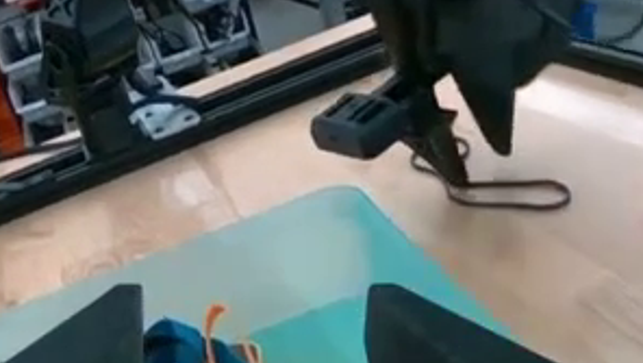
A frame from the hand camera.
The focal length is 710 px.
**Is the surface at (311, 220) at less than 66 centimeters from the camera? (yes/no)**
Yes.

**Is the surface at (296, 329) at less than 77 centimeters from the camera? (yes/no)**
Yes.

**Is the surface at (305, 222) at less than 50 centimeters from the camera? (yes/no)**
Yes.

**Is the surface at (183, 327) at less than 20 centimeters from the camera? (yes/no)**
No.

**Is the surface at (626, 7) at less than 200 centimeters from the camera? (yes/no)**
No.

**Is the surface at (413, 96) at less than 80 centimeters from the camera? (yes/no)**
Yes.

